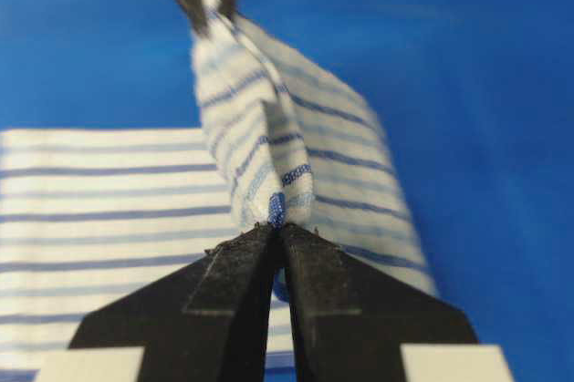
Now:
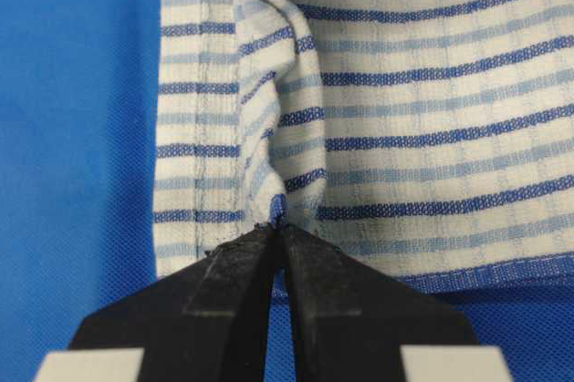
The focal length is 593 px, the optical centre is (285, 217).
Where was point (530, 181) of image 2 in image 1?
hidden
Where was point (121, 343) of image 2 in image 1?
on the gripper
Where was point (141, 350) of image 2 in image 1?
on the gripper
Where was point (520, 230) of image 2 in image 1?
hidden
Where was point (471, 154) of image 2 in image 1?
hidden
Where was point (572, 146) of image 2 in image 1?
hidden
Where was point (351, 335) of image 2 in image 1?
on the gripper
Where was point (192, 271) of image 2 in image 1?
on the gripper
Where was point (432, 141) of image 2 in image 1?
hidden
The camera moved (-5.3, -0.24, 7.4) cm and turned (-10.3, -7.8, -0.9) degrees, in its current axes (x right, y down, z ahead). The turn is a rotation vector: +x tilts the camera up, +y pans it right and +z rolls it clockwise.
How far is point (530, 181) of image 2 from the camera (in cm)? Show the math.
Same point in image 1: hidden, so can't triangulate
Depth by eye ≈ 20.0 cm
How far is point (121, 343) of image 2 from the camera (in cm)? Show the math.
Same point in image 1: it moves with the camera, so can't triangulate
Depth by eye ≈ 8.0 cm
